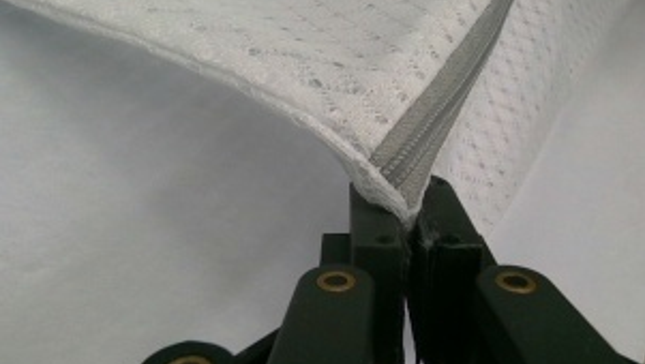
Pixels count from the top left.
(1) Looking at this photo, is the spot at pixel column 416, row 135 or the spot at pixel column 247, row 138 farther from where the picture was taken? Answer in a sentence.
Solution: Of the spot at pixel column 416, row 135 and the spot at pixel column 247, row 138, the one sitting further away is the spot at pixel column 247, row 138.
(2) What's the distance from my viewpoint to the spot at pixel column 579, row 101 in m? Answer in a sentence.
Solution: From where the picture was taken, the spot at pixel column 579, row 101 is about 0.196 m away.
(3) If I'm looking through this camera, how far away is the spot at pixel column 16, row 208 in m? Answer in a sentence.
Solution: The z-distance from the camera to the spot at pixel column 16, row 208 is 0.107 m.
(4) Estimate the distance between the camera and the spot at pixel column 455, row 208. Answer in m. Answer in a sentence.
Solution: The spot at pixel column 455, row 208 is at a depth of 0.086 m.
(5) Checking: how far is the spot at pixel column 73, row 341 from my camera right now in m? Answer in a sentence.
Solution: In this image, the depth of the spot at pixel column 73, row 341 is roughly 0.101 m.
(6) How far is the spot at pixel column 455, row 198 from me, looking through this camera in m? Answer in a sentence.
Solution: Looking through the camera, the spot at pixel column 455, row 198 is about 0.091 m away.
